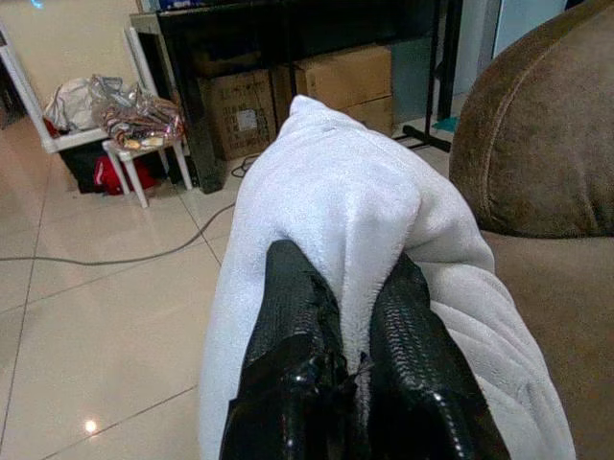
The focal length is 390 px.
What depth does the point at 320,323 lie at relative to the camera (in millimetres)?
61

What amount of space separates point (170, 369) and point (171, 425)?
137 millimetres

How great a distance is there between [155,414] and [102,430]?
110 millimetres

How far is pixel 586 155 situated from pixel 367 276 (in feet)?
1.83

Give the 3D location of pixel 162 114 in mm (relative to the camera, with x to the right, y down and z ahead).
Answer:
(-554, -430, 1480)

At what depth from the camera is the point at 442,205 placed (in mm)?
111

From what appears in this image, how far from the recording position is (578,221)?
53.2 cm

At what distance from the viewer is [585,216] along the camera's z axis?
52.9 centimetres

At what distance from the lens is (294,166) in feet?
0.37

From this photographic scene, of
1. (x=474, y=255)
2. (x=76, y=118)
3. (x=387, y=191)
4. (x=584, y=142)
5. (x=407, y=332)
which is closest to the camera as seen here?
(x=407, y=332)

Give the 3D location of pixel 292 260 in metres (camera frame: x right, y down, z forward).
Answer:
(-0.003, 0.006, 0.078)

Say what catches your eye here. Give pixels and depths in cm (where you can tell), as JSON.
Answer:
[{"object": "soft white fleece pillow", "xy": [345, 205], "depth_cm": 7.8}, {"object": "black table", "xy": [289, 19]}, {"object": "brown plush sofa", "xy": [532, 144], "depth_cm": 50.1}]

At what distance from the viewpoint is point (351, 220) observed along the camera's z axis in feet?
0.25

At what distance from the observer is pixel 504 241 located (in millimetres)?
538

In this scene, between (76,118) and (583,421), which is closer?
(583,421)

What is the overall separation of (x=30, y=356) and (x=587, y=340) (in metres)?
1.17

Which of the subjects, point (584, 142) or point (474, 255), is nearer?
point (474, 255)

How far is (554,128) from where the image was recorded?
0.49 m
